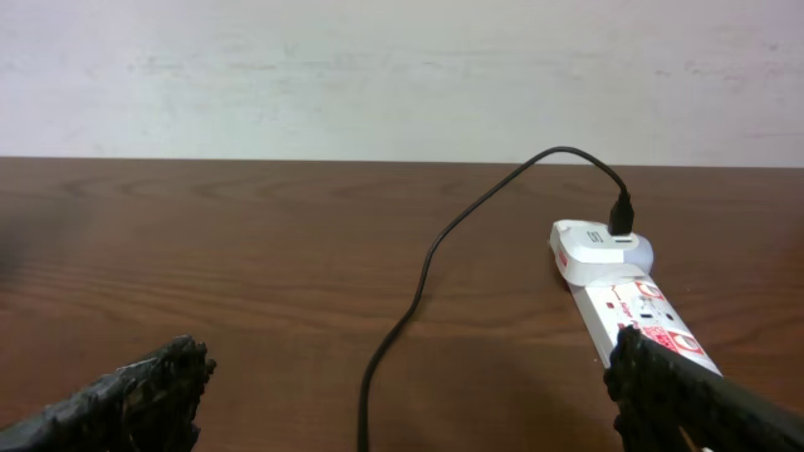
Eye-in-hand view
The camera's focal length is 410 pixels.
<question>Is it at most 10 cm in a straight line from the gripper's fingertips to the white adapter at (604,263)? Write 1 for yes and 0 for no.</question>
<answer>0</answer>
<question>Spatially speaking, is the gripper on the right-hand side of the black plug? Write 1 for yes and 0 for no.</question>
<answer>0</answer>
